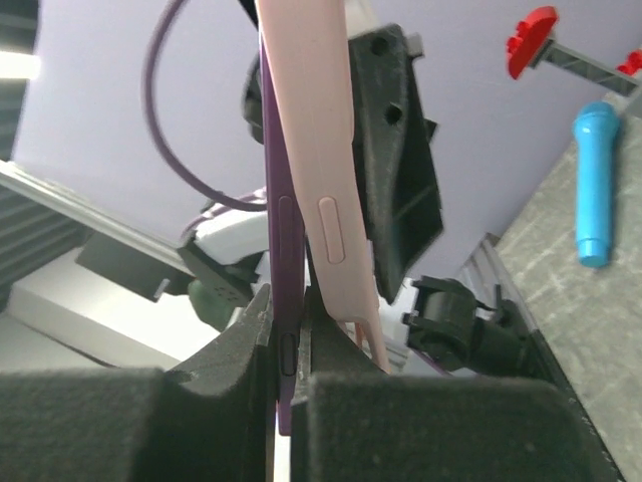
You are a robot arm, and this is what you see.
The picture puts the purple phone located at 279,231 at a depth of 93 millimeters.
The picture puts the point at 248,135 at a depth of 736 millimeters.
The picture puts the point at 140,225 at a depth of 835 millimeters.
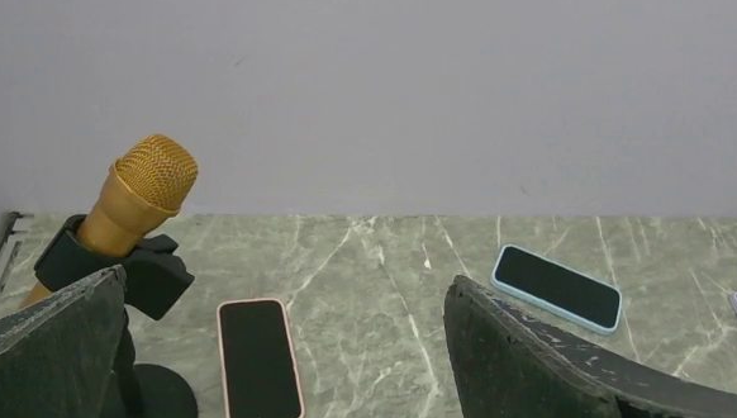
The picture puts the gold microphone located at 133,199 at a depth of 308 millimeters.
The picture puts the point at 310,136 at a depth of 662 millimeters.
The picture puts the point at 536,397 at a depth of 92 millimeters.
